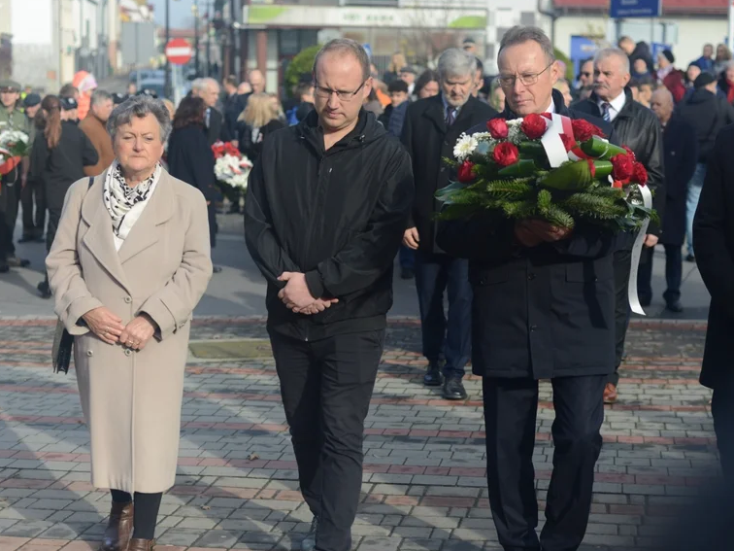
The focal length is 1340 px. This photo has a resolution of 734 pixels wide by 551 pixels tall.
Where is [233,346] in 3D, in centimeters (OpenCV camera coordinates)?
(-110, 58, 1104)

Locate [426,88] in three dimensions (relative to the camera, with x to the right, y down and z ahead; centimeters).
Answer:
(56, -175, 1264)

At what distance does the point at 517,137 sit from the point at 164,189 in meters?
1.53

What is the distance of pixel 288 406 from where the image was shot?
572cm

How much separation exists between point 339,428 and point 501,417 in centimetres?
66

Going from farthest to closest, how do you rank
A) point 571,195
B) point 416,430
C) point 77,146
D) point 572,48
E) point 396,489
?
point 572,48
point 77,146
point 416,430
point 396,489
point 571,195

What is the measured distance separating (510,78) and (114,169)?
1714 millimetres

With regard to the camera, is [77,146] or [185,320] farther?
[77,146]

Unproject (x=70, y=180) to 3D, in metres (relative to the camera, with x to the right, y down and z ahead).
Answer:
(-3.05, -0.98, 13.85)

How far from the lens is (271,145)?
5.69 m

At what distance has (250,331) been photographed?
11.8 meters

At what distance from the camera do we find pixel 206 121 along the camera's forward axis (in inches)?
597

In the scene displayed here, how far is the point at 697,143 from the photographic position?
12753mm

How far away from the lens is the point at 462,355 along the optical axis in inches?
352

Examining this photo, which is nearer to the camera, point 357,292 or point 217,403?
point 357,292

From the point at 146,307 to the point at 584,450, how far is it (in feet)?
6.10

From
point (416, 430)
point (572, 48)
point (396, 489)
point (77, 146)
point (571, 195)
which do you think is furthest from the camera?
point (572, 48)

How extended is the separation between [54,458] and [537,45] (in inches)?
153

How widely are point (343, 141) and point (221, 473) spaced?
249 cm

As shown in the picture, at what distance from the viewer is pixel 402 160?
5.63 metres

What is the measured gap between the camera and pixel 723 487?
2044mm

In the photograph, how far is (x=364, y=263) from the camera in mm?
5439

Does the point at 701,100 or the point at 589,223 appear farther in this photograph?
the point at 701,100
